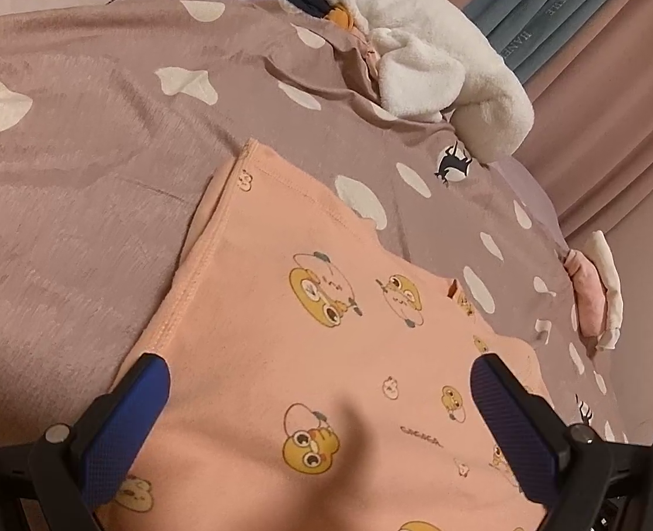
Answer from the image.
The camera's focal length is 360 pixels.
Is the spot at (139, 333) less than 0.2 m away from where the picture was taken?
Yes

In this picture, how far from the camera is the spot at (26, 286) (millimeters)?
It's about 97 mm away.

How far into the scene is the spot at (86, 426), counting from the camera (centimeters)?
6.4 cm, roughly.

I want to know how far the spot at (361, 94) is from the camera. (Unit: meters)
0.530 m.

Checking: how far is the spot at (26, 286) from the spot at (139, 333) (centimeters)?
Around 4.9 cm.

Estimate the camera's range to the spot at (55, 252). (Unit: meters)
Somewhere near 0.112 m.

